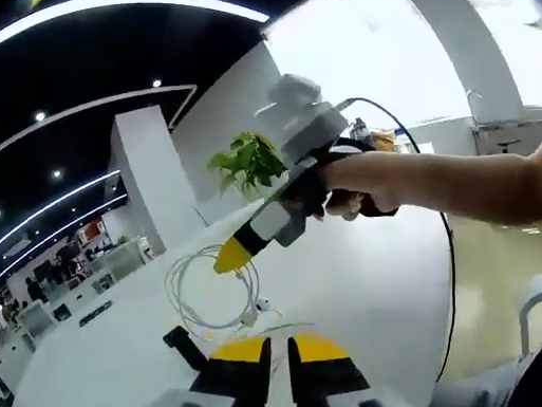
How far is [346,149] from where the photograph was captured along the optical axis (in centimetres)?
18.8

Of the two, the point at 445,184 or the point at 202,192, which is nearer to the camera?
the point at 445,184

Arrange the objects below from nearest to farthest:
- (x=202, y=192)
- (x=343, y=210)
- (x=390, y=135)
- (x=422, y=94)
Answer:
1. (x=343, y=210)
2. (x=390, y=135)
3. (x=422, y=94)
4. (x=202, y=192)

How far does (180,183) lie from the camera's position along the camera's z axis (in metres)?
2.804

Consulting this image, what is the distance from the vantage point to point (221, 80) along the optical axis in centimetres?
277.4

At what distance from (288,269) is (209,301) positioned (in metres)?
0.138

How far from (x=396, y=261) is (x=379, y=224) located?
129 millimetres

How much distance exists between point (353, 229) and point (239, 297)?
0.226 m

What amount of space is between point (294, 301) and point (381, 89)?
85.35 inches

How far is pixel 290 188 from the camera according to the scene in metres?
0.169

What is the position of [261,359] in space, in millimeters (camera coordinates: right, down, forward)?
(-4, 65, 77)

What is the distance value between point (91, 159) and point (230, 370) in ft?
14.431

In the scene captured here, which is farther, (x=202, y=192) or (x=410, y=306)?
(x=202, y=192)

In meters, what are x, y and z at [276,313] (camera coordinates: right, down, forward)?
(0.006, 0.123, 0.230)

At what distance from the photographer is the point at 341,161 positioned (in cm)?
16.9

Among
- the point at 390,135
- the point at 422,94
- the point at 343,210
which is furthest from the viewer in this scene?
the point at 422,94

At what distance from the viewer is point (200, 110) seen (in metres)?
3.196

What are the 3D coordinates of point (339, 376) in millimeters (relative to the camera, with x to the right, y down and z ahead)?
(27, 66, 64)

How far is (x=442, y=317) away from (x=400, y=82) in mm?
2173

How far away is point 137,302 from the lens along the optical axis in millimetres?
440

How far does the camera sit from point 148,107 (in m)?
2.593

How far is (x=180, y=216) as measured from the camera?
2727 mm
